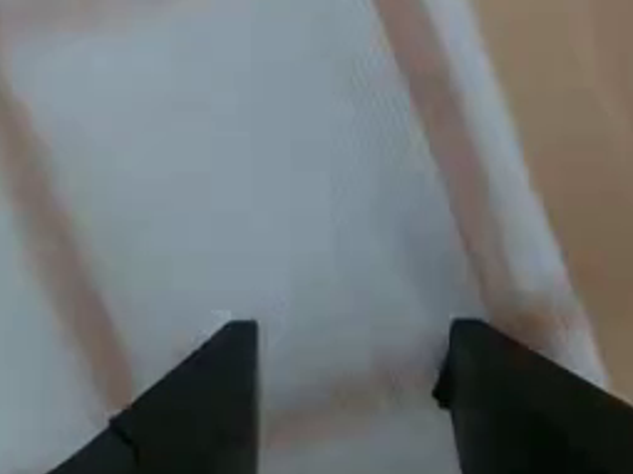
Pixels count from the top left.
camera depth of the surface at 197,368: 8.6 centimeters
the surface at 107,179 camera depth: 12.7 centimeters
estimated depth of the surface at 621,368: 12.7 centimeters
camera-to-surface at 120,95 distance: 12.5 centimeters
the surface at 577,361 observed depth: 12.7 centimeters
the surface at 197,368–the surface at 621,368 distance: 7.3 centimeters
